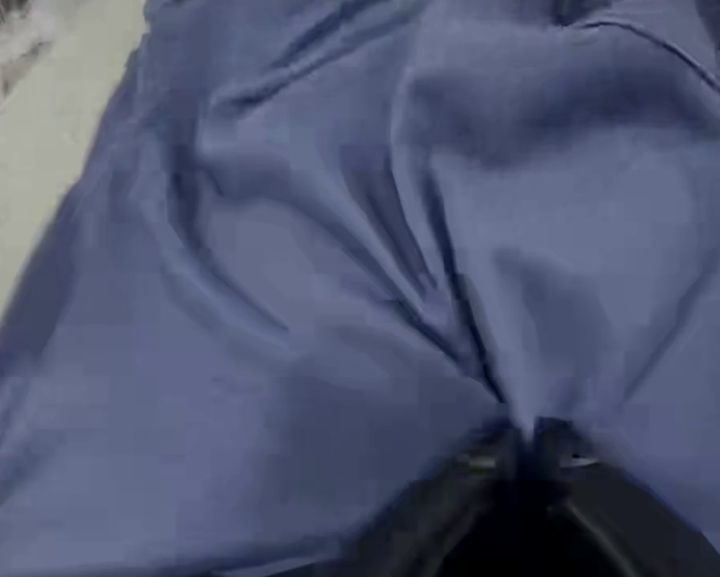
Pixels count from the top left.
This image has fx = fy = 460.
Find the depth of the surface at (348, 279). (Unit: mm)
190 mm
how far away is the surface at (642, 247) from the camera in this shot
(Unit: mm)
137 mm
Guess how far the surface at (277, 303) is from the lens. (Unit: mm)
203 mm
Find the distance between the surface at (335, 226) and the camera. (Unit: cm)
19.6 cm
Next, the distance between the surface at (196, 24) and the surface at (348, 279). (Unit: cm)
22.4 cm
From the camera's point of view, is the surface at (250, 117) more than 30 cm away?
nope
